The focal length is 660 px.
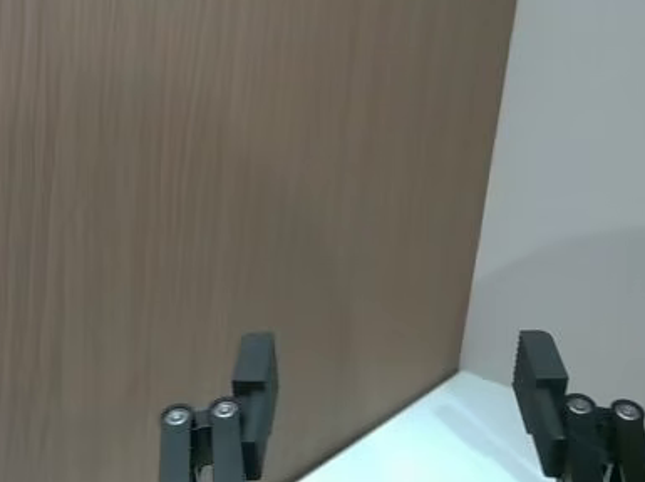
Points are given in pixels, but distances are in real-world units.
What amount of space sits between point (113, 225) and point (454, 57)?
39.7 cm

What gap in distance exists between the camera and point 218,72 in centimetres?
39.0

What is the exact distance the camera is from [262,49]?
413mm

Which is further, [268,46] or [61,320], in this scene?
[268,46]

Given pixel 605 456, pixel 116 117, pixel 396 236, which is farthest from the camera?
pixel 396 236

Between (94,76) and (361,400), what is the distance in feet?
1.379

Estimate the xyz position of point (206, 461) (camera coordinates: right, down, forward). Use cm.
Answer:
(-2.7, 5.2, 15.8)

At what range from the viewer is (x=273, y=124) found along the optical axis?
0.439 meters

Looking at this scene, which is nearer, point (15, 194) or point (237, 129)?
point (15, 194)

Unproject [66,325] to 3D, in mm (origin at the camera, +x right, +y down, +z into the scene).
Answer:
(-131, 43, 349)

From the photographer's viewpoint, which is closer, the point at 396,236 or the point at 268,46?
the point at 268,46

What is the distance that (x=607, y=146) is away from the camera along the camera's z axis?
2.256ft

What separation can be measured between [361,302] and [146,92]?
0.302 m

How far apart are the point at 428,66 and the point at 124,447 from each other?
1.310 ft

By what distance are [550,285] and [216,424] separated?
0.654m

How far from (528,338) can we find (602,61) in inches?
23.47

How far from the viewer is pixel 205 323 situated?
0.434 metres

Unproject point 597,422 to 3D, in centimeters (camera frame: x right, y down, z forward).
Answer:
(6.6, 4.4, 15.5)

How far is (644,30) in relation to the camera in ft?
2.128

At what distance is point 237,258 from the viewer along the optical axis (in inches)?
17.42

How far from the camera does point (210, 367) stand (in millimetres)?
448

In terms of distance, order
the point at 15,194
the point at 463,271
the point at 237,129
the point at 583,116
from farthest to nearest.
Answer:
the point at 463,271, the point at 583,116, the point at 237,129, the point at 15,194

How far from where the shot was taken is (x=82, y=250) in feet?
1.133
